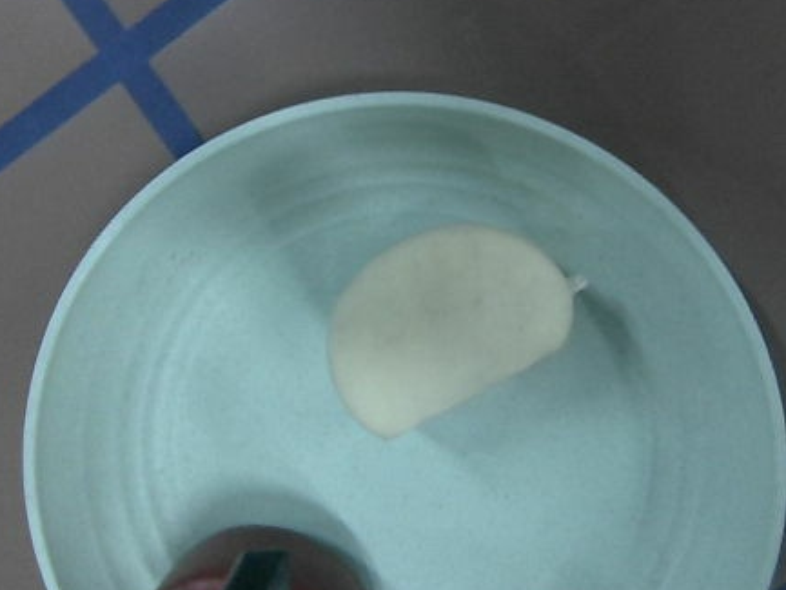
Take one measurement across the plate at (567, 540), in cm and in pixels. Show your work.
True size ≈ 19.2 cm
Edges: (31, 395), (777, 395)
Size in pixels = 777 - 31 = 746 px
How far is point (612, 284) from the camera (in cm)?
23.4
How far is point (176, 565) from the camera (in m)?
0.22
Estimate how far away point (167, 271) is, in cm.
22.9
